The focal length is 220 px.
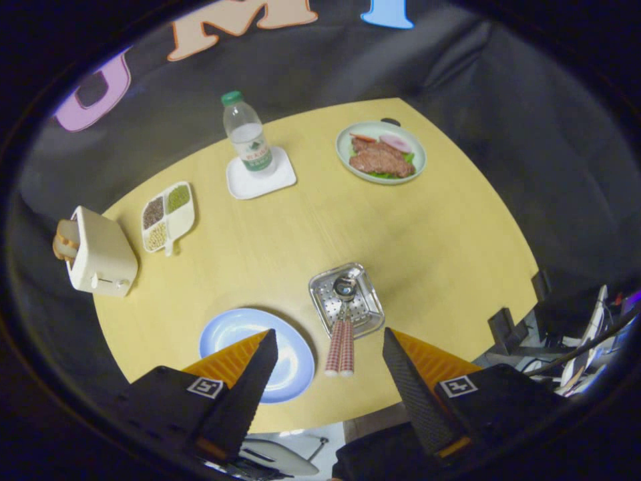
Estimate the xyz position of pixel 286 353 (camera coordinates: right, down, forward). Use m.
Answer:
(-0.059, 0.207, 0.305)

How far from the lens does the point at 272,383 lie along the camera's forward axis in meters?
0.285

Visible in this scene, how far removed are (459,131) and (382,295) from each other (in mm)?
911

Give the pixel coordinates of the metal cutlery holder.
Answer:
(365, 314)

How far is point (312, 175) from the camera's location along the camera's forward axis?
437 mm

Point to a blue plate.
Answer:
[295,361]

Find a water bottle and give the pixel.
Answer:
(246,137)

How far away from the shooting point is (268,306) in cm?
34.2

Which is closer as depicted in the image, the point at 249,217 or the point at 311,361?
the point at 311,361

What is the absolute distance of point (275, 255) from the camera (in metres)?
0.376

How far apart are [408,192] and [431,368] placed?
403 mm

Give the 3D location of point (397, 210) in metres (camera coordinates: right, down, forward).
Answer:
(0.147, -0.068, 0.398)

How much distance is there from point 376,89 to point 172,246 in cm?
75.2

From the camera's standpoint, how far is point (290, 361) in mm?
300

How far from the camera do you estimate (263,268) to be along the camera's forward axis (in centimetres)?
36.8

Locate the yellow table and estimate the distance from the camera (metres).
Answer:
(425, 234), 0.375 metres

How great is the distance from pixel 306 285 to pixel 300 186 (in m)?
0.222

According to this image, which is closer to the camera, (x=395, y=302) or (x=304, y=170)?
(x=395, y=302)

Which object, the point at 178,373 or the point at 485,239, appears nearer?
the point at 178,373

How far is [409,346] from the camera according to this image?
10.6 cm

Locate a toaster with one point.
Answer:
[101,257]

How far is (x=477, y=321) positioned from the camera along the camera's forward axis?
30.6cm
